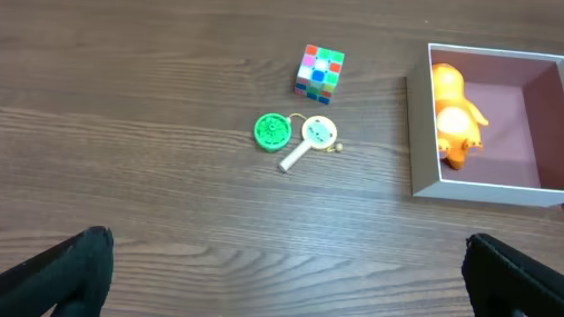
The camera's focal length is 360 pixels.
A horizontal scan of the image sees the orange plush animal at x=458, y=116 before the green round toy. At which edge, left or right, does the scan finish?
Left
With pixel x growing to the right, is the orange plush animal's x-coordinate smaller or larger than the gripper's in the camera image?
Larger
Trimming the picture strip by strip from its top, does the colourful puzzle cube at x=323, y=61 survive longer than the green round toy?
No
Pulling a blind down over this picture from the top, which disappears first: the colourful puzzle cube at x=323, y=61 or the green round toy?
The colourful puzzle cube
